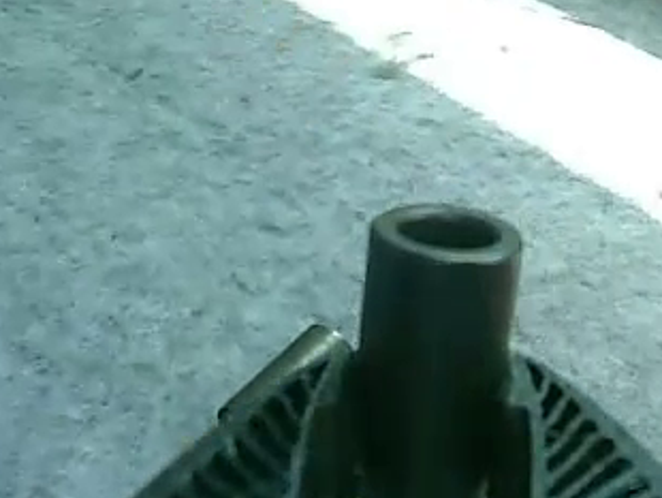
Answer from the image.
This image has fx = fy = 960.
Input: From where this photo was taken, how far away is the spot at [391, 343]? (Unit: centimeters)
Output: 11.9 cm
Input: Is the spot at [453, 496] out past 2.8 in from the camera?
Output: yes
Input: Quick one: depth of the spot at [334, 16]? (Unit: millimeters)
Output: 402 mm
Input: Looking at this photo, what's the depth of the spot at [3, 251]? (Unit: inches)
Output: 12.2 in
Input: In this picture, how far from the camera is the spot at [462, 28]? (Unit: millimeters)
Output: 390 mm
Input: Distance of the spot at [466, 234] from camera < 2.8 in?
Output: no
